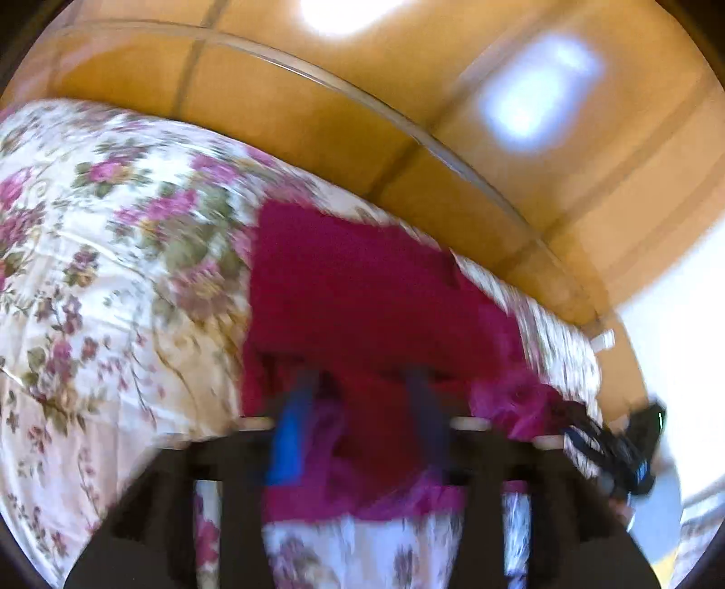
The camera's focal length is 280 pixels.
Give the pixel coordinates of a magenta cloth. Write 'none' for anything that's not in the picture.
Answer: 363,290
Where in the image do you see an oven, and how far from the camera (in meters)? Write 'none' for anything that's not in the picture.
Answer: none
